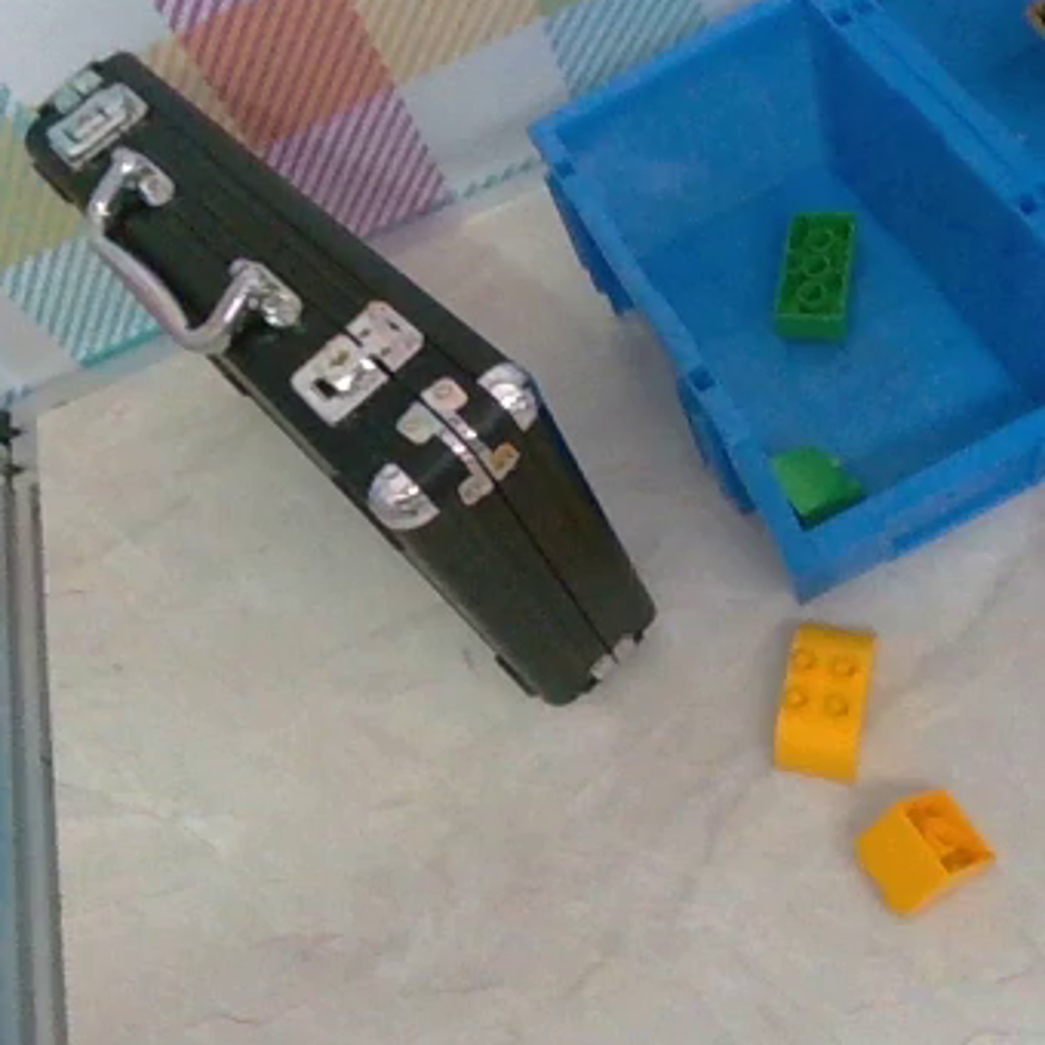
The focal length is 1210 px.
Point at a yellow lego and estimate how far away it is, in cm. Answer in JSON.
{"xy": [822, 708], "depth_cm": 48.3}
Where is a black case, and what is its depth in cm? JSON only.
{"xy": [431, 431], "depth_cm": 36.9}
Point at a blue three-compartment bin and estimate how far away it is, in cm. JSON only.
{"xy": [889, 87], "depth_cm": 51.7}
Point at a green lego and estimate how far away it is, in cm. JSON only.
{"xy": [816, 287], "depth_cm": 57.7}
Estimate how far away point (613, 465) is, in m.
0.594
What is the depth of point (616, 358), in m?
0.627
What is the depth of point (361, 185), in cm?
71.9
